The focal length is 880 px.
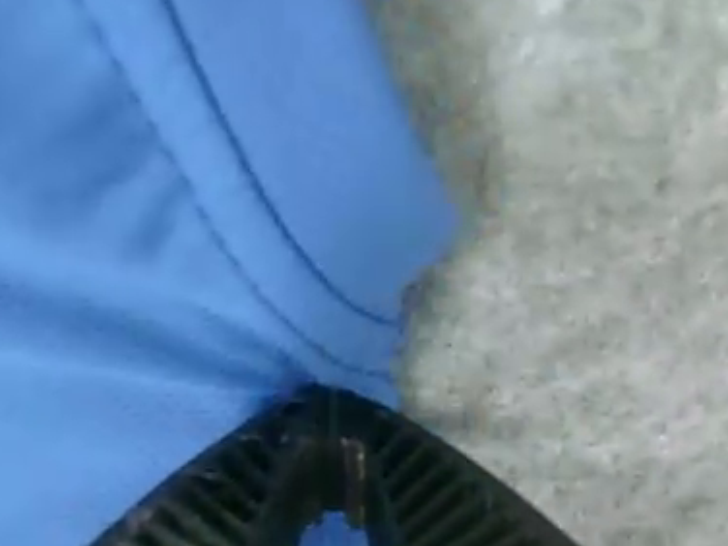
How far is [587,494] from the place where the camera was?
0.389 ft

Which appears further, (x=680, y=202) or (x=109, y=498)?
(x=109, y=498)

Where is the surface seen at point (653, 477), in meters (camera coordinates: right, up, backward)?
(0.039, -0.028, -0.117)

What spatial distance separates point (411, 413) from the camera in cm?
11.6

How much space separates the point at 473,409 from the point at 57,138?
0.062 meters

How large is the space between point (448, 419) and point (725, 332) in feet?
0.120

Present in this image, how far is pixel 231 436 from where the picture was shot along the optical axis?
0.113 m

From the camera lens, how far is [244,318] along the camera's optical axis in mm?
115

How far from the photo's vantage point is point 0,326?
118mm

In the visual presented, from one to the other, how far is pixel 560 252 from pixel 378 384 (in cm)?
3.1

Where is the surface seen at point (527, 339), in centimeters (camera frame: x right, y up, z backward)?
(2.1, -0.8, -11.0)

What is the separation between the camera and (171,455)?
0.409ft

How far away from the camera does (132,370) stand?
12.1 centimetres

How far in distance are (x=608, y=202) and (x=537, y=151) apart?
0.035 ft

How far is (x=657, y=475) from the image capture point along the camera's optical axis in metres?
0.117

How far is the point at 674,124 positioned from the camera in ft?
0.323

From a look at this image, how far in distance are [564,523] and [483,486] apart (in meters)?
0.024

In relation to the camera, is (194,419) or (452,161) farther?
(194,419)

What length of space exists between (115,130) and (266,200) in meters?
0.020

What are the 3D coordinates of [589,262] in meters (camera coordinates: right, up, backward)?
(0.027, 0.001, -0.106)

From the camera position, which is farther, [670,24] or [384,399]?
[384,399]
